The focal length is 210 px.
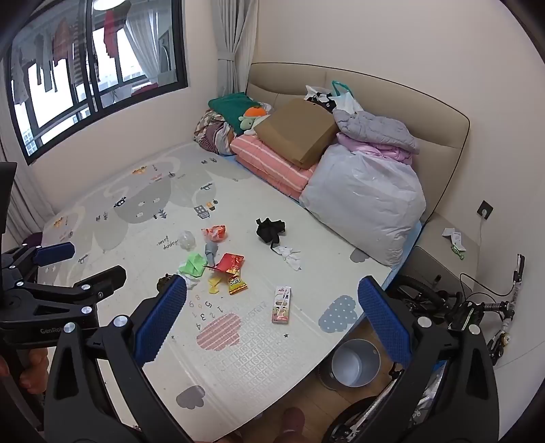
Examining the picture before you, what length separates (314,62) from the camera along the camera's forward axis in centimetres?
110.1

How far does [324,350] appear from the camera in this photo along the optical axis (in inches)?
21.28

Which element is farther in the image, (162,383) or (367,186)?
(367,186)

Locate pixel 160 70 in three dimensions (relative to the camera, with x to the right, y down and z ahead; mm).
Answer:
(-975, -1302, 1291)

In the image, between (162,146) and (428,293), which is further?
(162,146)

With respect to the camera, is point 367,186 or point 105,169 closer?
point 367,186

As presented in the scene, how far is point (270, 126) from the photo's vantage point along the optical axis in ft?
3.39

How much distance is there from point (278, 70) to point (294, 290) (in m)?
1.51

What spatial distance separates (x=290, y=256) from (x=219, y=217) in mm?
387

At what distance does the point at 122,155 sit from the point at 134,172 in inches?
8.85

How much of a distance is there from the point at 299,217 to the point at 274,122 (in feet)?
1.72

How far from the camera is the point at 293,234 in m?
0.89

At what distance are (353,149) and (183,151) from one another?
1.28 metres

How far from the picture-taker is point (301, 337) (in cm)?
57.6

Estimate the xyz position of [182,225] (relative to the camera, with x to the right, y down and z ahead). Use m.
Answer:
(-0.419, 0.028, 0.914)

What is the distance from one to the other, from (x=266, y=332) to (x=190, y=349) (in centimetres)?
25.6

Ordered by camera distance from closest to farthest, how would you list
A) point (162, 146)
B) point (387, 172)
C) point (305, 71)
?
1. point (387, 172)
2. point (305, 71)
3. point (162, 146)

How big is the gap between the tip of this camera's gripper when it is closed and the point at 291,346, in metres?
0.56

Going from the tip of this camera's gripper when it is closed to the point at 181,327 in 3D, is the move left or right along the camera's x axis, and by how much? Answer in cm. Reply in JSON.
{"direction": "left", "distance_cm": 30.3}

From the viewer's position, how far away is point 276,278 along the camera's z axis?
736 mm

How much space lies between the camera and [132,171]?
132.2 cm

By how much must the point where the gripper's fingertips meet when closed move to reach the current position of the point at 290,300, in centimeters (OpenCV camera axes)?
(6.0, 24.1, 54.3)

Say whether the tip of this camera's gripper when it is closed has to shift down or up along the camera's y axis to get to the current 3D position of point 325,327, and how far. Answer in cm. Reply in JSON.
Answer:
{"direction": "down", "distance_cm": 31.3}

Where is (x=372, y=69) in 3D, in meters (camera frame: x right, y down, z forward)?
(0.557, -0.829, 0.844)

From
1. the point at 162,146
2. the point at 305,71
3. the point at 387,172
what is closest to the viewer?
the point at 387,172

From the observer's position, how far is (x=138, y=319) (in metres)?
0.07

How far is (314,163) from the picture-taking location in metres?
0.94
